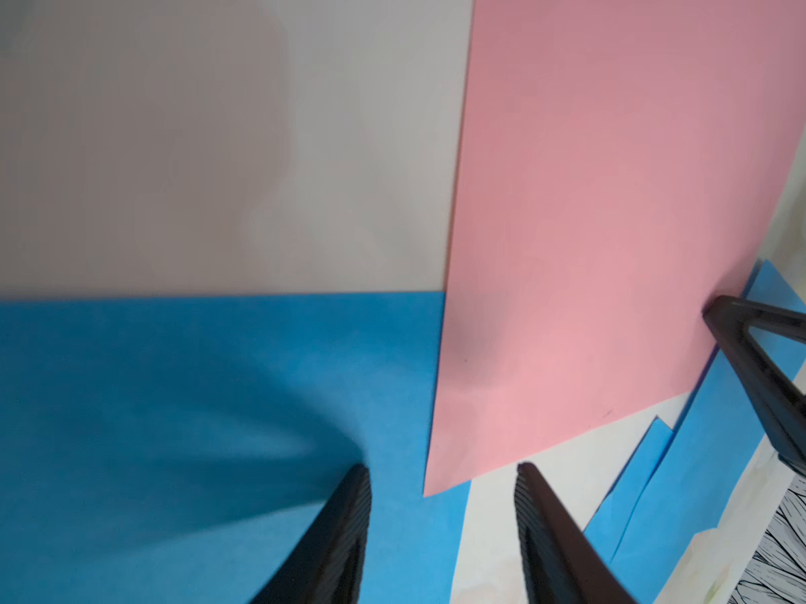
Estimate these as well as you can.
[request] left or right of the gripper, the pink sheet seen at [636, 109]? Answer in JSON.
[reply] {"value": "right"}
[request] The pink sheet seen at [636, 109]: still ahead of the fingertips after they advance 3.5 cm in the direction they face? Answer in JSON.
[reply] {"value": true}
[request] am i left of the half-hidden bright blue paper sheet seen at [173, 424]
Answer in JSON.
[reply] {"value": false}
